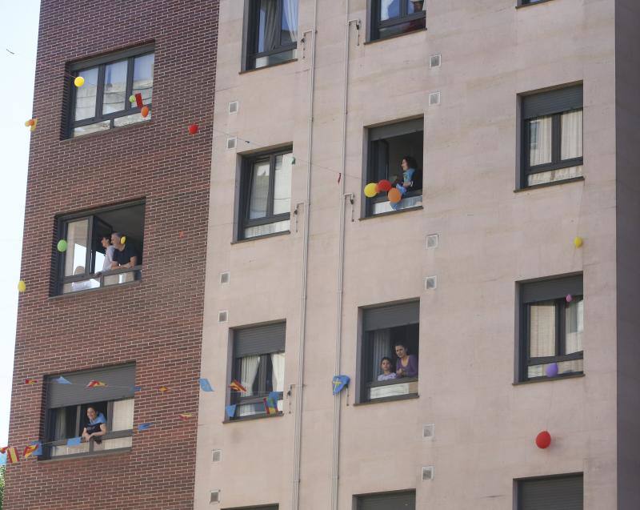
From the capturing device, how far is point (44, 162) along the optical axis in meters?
32.8

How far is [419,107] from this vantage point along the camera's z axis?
91.5 feet

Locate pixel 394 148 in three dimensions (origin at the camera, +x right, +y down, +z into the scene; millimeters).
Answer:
(1377, -1958, 28734)

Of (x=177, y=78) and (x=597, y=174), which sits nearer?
(x=597, y=174)

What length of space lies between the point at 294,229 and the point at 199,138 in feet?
10.8

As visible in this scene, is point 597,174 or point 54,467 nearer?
point 597,174

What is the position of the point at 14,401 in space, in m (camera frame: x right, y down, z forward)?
(-6.19, 2.96, 31.56)

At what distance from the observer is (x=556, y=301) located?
2562cm

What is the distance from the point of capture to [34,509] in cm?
3039

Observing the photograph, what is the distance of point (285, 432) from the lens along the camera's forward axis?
1085 inches

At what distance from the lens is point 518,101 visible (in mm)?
26781

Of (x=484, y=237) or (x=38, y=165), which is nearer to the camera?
(x=484, y=237)

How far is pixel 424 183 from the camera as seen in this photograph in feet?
89.9

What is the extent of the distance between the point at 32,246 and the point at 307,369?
7.79 metres

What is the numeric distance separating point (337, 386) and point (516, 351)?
133 inches

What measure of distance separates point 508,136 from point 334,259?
152 inches

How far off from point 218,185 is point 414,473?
748 cm

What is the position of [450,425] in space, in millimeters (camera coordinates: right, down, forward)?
(2136, 2800, 25656)

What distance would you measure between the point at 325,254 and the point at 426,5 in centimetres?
490

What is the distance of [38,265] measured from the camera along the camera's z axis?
32.2 meters

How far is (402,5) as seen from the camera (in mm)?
29062
